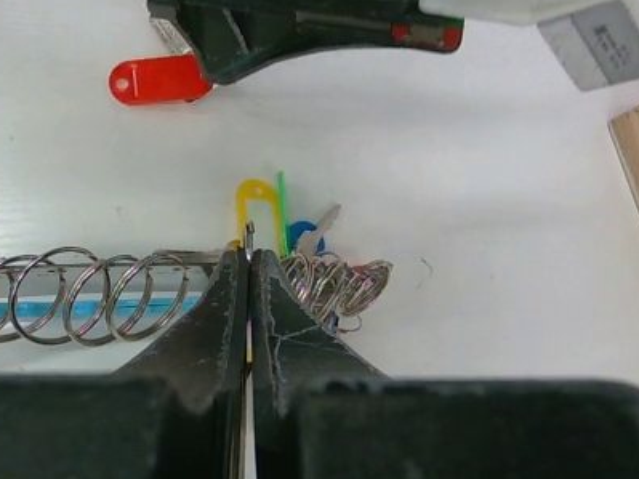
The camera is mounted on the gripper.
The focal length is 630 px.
Question: Looking at this photo, what's the depth of the surface at (x=197, y=69) in mm? Answer in a sentence.
Answer: The depth is 285 mm.

Question: how far apart the surface at (x=245, y=274) and the surface at (x=276, y=281)
(in mm) Tell me briefly.
Answer: Looks like 8 mm.

Question: Please report the distance between the lens and the surface at (x=609, y=37). (in mm) Tell me briefly.
Answer: Approximately 181 mm.

Question: I want to know how far the surface at (x=367, y=12) is from the camera. (in mm) Tell me briefly.
Answer: 174 mm, roughly.

Question: Please estimate how far the surface at (x=197, y=69) lies from the surface at (x=457, y=101). (in mm) Tell me briefly.
Answer: Estimated: 164 mm.

Question: What's the distance between the surface at (x=367, y=12) and the surface at (x=609, y=37) in mm? Tell me briefly.
Answer: Around 69 mm, point to point.

Question: Who's farther from the camera here, the surface at (x=276, y=281) or the surface at (x=457, y=101)? Answer in a sentence.
Answer: The farther one is the surface at (x=457, y=101).

